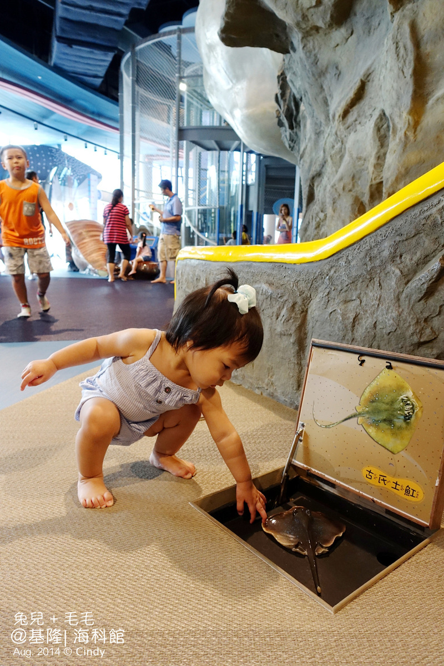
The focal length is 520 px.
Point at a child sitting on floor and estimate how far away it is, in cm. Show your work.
Location: (164, 387)
Endpoints: (76, 457), (258, 313)
Size in the image = sqrt((258 - 76)**2 + (457 - 313)**2) = 232 px
True size ~ 55.3 cm
Depth = focal length * true size / size in the image = 520 * 55.3 / 232 = 123.9 cm
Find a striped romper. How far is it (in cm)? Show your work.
Location: (136, 393)
Endpoints: (82, 388), (197, 399)
Size in the image = sqrt((197 - 82)**2 + (399 - 388)**2) = 116 px
True size ~ 28.0 cm
Depth = focal length * true size / size in the image = 520 * 28.0 / 116 = 125.5 cm
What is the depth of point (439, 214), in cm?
132.3
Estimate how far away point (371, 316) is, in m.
1.522
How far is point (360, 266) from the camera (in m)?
1.554
